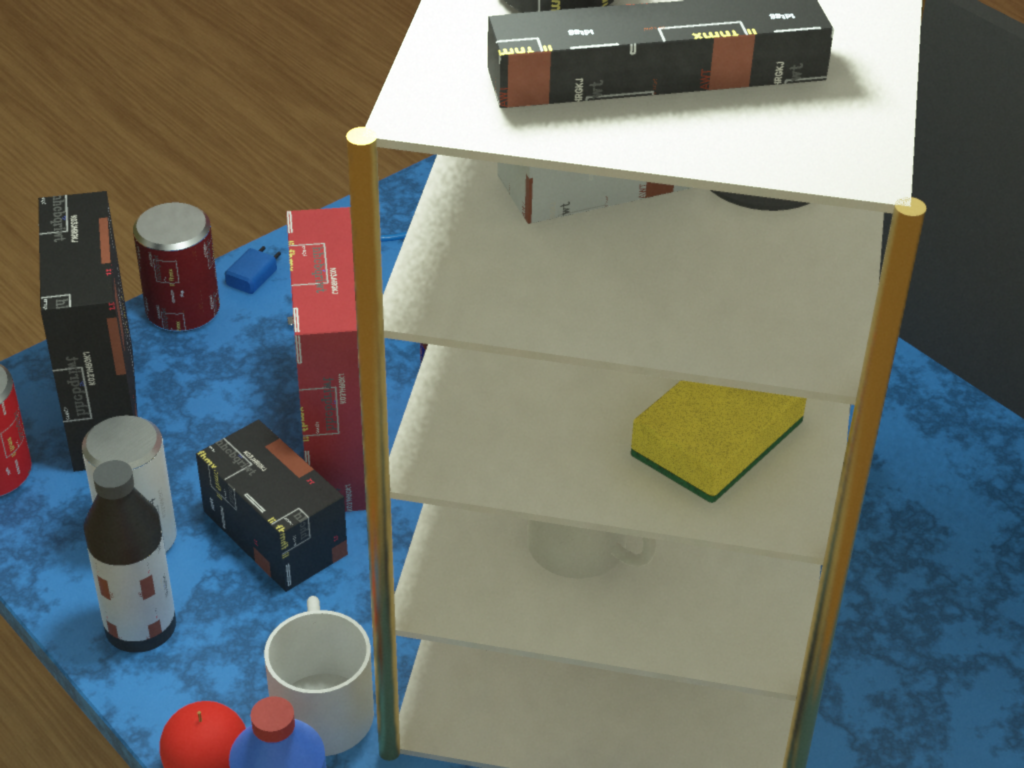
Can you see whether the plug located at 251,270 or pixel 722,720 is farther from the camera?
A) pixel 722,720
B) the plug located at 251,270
B

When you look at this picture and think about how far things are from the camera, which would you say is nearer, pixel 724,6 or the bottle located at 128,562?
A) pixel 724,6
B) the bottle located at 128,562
A

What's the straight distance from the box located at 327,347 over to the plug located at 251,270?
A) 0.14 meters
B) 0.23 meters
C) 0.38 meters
C

